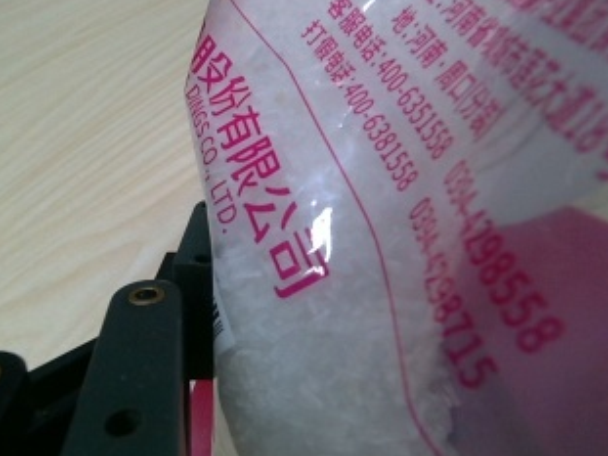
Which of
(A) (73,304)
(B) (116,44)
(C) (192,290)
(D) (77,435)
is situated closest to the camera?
(D) (77,435)

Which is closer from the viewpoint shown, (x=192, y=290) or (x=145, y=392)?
(x=145, y=392)

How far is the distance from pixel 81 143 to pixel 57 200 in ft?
0.137

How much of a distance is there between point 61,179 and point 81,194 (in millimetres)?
18

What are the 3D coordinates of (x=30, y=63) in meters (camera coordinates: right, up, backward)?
(-0.191, 0.115, -0.281)

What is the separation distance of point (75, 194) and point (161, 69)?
0.111 metres

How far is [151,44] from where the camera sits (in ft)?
0.957

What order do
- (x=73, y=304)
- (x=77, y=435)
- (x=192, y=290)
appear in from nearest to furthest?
(x=77, y=435), (x=192, y=290), (x=73, y=304)

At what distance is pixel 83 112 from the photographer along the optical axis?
9.79 inches

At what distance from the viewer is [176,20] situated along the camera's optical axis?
310mm

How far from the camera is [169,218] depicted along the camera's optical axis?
0.657 feet

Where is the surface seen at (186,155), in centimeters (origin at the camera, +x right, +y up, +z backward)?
(-6.3, 3.9, -22.5)

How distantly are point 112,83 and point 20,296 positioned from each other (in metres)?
0.153

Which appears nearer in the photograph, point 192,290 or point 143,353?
point 143,353

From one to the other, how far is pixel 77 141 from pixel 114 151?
2.6 cm

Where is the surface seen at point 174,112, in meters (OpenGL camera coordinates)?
(-0.077, 0.068, -0.246)

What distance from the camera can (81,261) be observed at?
186 mm

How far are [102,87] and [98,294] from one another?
0.153 m

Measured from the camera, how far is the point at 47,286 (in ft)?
0.584

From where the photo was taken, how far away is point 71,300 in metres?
0.174

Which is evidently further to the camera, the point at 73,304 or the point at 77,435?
the point at 73,304

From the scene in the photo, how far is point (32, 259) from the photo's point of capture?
0.612ft

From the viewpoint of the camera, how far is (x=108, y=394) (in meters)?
0.051
